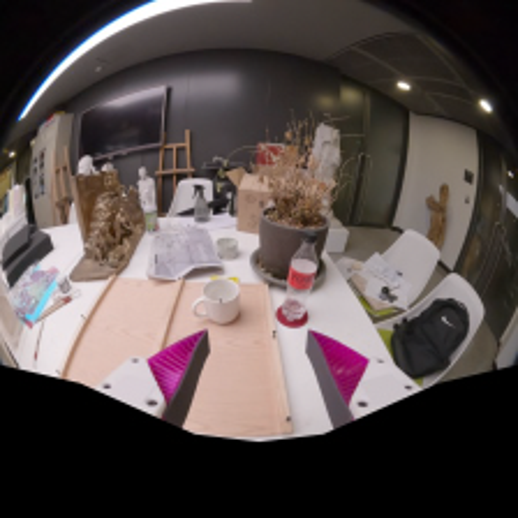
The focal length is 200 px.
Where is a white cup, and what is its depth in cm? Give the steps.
Location: (216, 311)
Endpoints: (195, 301), (239, 301)
Size in the image = 239 - 195 = 44 px
Real size: about 10.5 cm
Depth = focal length * real size / size in the image = 200 * 10.5 / 44 = 47.7 cm
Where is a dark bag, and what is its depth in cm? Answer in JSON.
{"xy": [410, 348], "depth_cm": 64.5}
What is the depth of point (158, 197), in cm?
232.7
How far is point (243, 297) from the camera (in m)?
0.584
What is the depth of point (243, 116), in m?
2.044
